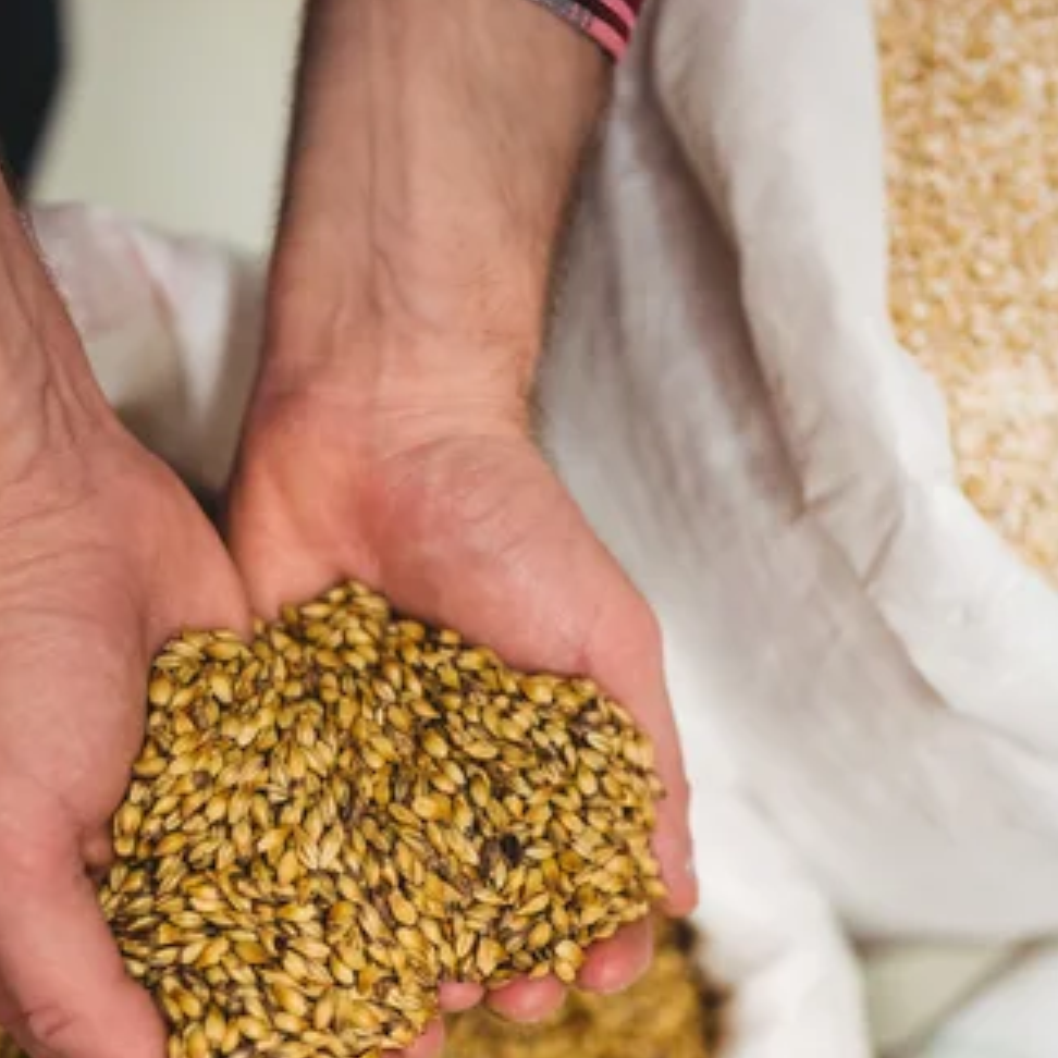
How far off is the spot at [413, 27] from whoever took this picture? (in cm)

Roughly 51.6 centimetres from the viewpoint.

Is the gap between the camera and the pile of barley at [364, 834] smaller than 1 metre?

Yes.

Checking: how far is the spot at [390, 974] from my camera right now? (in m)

0.483 metres, roughly.

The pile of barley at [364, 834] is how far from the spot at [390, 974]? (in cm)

Close to 2.9 centimetres.

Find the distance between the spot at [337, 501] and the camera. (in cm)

Roughly 53.0 centimetres.

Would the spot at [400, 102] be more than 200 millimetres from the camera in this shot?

Yes.

